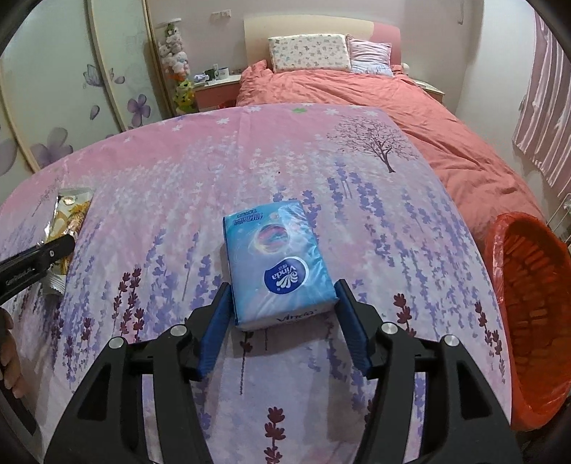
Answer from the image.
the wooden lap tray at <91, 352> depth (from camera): can't see any wooden lap tray
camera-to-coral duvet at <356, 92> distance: 43.3 in
